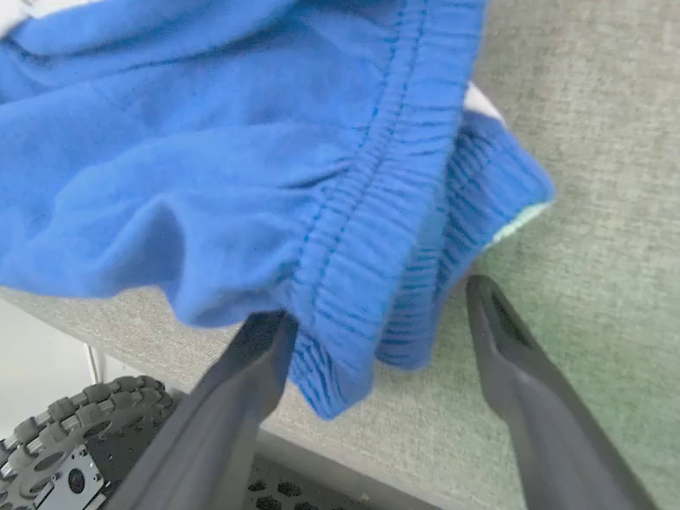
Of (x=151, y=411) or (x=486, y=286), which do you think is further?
(x=151, y=411)

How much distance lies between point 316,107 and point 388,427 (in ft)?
0.285

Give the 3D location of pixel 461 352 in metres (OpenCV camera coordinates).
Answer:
(0.031, 0.025, 0.107)

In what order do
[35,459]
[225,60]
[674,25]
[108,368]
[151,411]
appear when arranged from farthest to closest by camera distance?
1. [108,368]
2. [151,411]
3. [35,459]
4. [225,60]
5. [674,25]

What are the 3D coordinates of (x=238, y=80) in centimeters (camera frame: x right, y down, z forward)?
(-2.3, -4.0, 10.2)

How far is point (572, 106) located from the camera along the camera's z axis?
0.293 feet

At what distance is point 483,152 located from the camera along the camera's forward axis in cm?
8.6

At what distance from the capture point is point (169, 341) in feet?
0.532

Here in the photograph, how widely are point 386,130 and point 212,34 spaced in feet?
0.153

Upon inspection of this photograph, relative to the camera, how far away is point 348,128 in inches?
3.57

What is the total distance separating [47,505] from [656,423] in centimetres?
54.3

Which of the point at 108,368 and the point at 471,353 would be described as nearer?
the point at 471,353

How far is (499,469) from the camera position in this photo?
105 millimetres

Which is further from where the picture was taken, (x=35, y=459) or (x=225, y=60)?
(x=35, y=459)

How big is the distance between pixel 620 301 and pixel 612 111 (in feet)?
0.136

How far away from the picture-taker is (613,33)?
3.33 inches

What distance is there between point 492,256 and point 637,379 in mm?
43

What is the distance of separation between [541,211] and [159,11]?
9.5 centimetres

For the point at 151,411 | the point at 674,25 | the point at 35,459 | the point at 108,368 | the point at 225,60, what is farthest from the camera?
the point at 108,368

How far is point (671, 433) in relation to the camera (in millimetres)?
84

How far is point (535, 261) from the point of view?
0.316 ft

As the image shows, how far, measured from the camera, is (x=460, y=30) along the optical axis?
0.081m

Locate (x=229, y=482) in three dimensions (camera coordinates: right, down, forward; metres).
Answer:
(-0.017, 0.035, 0.067)
